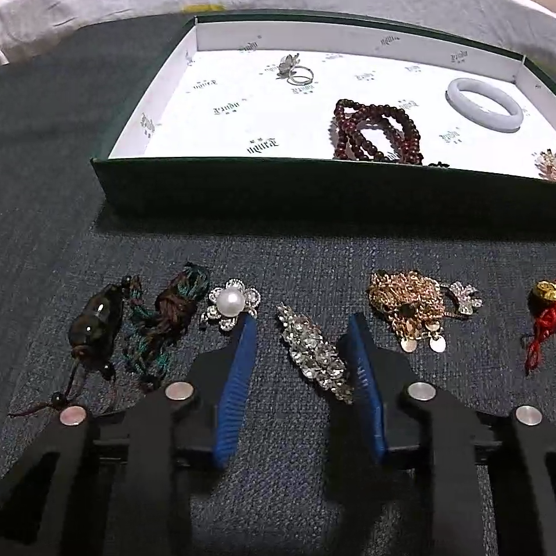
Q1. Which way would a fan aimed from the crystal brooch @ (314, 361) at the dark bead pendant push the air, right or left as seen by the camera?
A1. Left

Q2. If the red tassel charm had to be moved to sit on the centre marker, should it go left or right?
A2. Left

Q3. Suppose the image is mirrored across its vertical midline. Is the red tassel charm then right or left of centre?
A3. Left

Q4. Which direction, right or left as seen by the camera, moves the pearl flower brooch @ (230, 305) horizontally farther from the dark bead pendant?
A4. Right

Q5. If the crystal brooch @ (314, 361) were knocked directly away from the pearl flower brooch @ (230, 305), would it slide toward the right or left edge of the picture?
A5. Right

